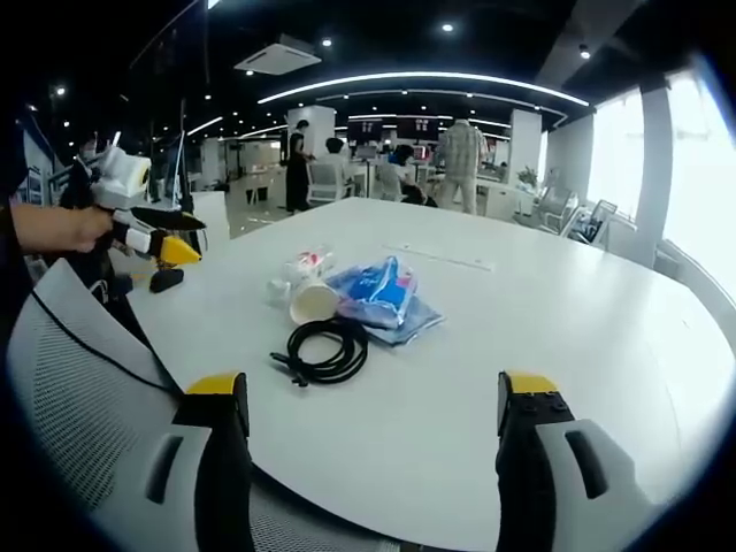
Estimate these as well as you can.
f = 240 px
[request] closer one? the spot at pixel (x=350, y=175) / the spot at pixel (x=516, y=222)
[reply] The spot at pixel (x=516, y=222).
[request] Does the camera see the spot at pixel (x=250, y=125) at a greater distance than the spot at pixel (x=395, y=424)?
[reply] Yes.
[request] Which would the camera see as farther away: the spot at pixel (x=533, y=221) or the spot at pixel (x=406, y=337)?
[reply] The spot at pixel (x=533, y=221).
[request] Is the separation between the spot at pixel (x=257, y=223) and the camera under 2.3 metres?
[reply] No.
